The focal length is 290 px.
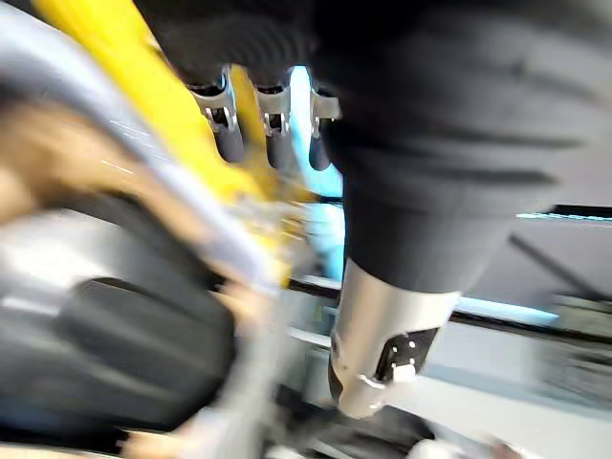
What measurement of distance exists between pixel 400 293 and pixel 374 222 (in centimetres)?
2.4

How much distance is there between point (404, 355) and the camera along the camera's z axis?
10.1 cm

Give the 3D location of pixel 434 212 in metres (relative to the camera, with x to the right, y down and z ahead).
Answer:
(0.027, -0.006, 0.066)

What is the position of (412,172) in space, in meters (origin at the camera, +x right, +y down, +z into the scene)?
(0.021, -0.014, 0.061)

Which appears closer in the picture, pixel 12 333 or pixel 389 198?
pixel 389 198

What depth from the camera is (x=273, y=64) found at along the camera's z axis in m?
0.08

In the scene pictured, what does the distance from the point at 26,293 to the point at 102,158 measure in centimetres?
9.6

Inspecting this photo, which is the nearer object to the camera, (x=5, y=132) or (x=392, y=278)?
(x=392, y=278)

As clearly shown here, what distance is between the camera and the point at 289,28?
2.59 inches

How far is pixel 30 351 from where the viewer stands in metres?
0.17

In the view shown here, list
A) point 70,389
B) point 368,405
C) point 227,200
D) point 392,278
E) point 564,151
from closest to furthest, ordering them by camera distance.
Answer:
point 564,151
point 392,278
point 368,405
point 70,389
point 227,200

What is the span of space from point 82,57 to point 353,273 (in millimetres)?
198

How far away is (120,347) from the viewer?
0.735 ft

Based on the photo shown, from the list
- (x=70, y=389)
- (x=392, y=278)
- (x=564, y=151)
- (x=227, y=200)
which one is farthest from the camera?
(x=227, y=200)

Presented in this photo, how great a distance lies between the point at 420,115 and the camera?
5.4cm

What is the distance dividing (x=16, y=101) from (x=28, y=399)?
176 mm

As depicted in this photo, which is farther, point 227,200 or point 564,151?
point 227,200

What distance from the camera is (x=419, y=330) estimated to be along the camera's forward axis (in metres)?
0.09

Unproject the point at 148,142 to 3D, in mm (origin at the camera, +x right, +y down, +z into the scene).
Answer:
(-117, -68, 206)

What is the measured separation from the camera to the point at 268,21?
6.7cm

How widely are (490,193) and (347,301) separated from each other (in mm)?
60

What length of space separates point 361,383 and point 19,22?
0.23 m

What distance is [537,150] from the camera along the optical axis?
56 mm
